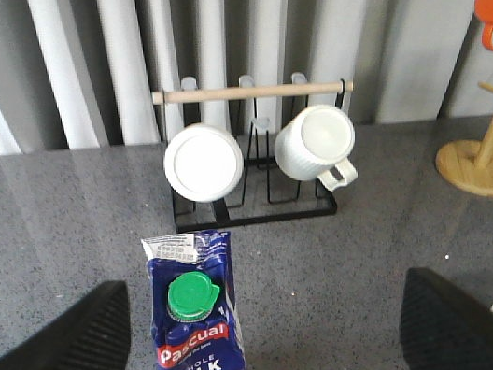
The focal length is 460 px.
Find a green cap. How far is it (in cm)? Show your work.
Pixel: (193, 293)
Edge pixels: (168, 296), (218, 296)
Size in the image = 218 - 168 = 50 px
Real size ≈ 3.4 cm
Distance from the camera = focal length × real size / size in the image = 460 × 3.4 / 50 = 31.3 cm
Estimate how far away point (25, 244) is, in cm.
58.5
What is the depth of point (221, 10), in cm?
64.9
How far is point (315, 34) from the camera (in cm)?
70.7
